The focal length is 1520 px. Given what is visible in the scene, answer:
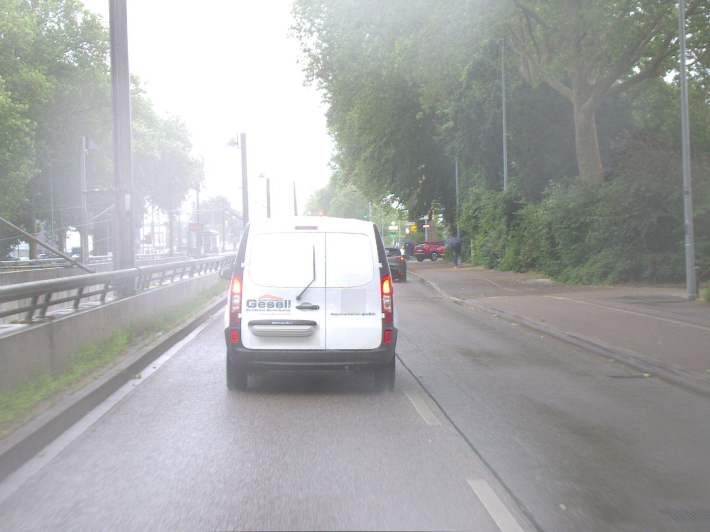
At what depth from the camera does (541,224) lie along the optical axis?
5377cm

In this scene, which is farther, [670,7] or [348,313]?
[670,7]

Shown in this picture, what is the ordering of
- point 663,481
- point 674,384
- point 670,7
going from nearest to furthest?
point 663,481 → point 674,384 → point 670,7

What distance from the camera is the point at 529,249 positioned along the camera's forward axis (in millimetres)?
62826

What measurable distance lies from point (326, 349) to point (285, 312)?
1.72ft

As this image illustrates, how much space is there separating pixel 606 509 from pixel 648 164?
121 ft

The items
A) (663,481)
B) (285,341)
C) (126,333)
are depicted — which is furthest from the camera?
(126,333)

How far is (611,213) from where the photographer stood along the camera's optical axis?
48.2 metres

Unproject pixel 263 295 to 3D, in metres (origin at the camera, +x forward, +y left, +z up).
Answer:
(14.62, 0.88, -0.28)

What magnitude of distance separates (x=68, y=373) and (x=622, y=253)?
3299 centimetres

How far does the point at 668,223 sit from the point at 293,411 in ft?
96.6

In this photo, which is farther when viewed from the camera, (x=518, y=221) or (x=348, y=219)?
(x=518, y=221)

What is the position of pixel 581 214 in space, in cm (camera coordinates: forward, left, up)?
(4880, -726, 165)

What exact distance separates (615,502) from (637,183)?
115 feet

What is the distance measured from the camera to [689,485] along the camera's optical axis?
1003 cm

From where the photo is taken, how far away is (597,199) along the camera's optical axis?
4961 cm

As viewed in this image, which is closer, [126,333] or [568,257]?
[126,333]

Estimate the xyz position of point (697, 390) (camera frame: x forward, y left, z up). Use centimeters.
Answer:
(1632, -366, -132)

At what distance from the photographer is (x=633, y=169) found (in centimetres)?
4487

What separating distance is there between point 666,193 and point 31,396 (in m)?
32.0

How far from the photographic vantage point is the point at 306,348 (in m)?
14.6

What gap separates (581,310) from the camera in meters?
30.4

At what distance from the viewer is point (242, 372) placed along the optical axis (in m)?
14.6
